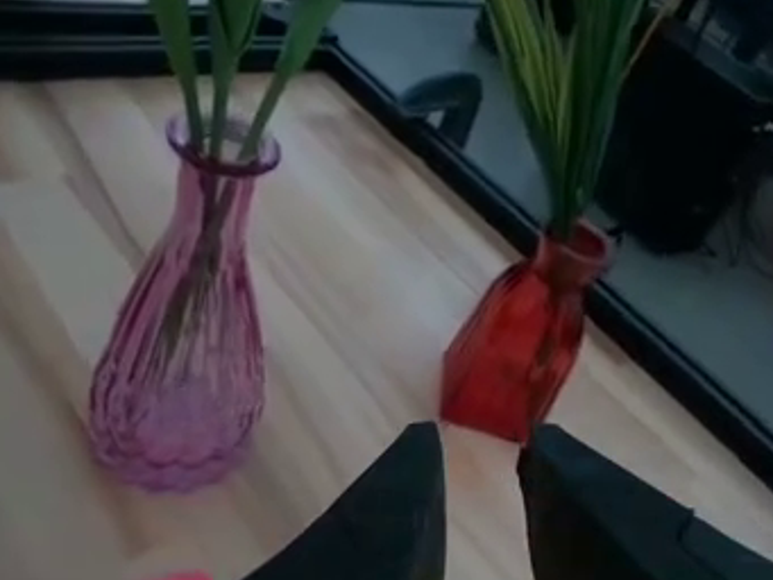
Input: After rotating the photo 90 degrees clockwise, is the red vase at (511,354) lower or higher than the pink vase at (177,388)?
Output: lower
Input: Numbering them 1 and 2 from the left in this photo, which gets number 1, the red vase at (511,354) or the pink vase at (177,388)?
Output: the pink vase
